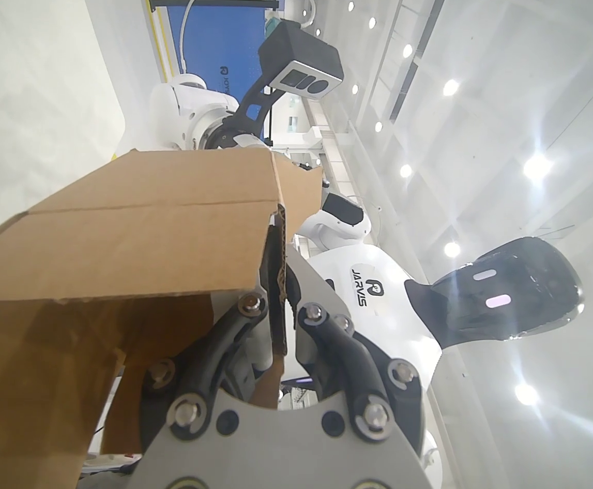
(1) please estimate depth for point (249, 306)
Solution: 8.7 centimeters or so.
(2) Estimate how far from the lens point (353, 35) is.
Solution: The depth is 561.1 centimeters.
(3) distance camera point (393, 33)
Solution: Approximately 466.1 centimeters.
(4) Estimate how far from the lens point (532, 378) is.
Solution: Approximately 292.5 centimeters.
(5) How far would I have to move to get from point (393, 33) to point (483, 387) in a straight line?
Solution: Straight line: 626.6 centimeters.
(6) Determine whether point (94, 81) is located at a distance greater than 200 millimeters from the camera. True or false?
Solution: True.
